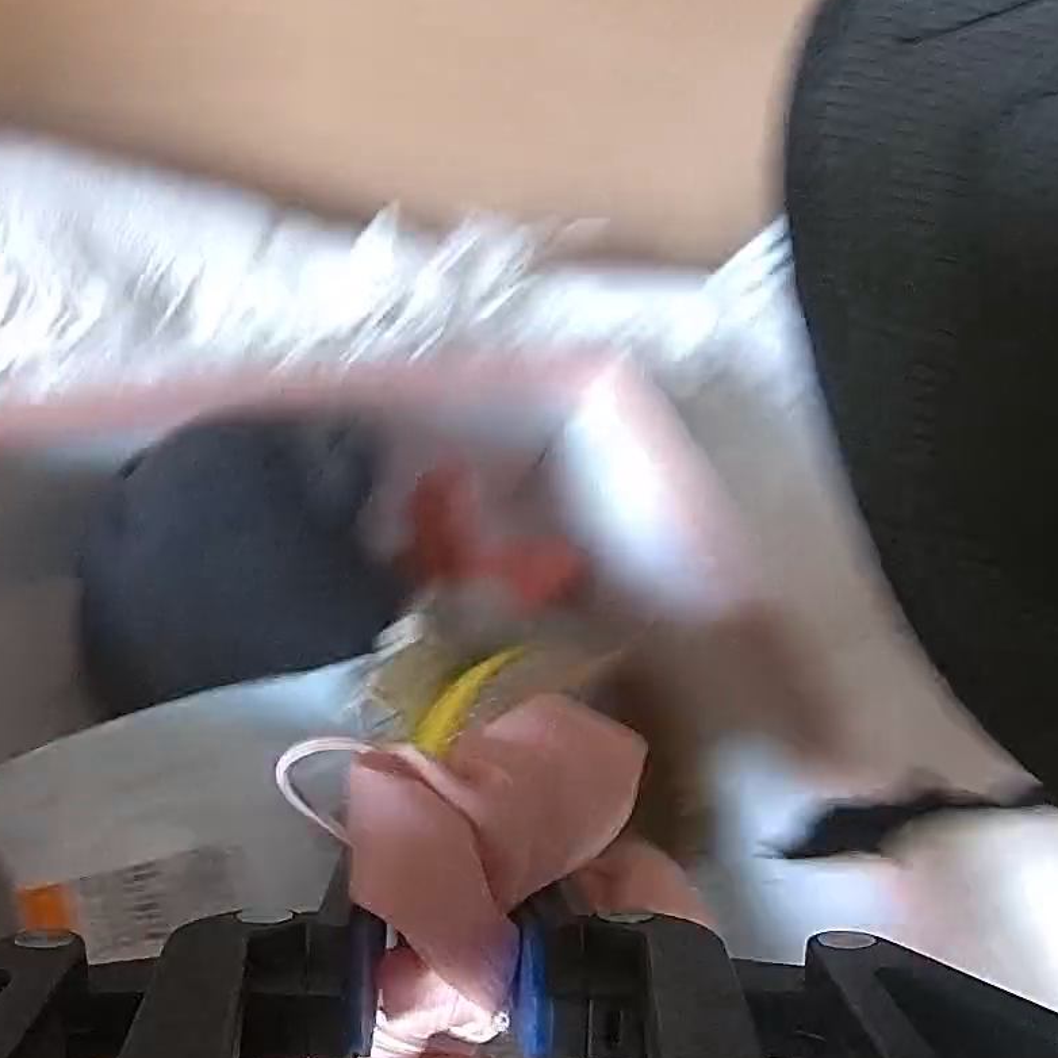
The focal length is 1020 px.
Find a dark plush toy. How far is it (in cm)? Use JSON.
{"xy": [222, 560], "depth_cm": 18.1}
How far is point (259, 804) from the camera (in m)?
0.17
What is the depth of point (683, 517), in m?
0.25
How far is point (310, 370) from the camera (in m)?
0.21
